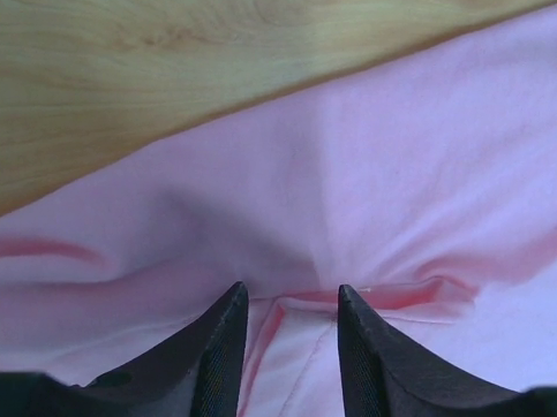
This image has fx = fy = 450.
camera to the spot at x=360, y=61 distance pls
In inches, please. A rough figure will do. 6
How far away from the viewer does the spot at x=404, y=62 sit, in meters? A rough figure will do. 0.15
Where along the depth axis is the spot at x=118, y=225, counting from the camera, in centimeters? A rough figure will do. 13
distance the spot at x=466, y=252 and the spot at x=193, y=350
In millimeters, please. 134
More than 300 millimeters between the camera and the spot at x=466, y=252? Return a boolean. False
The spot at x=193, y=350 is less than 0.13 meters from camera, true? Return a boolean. True
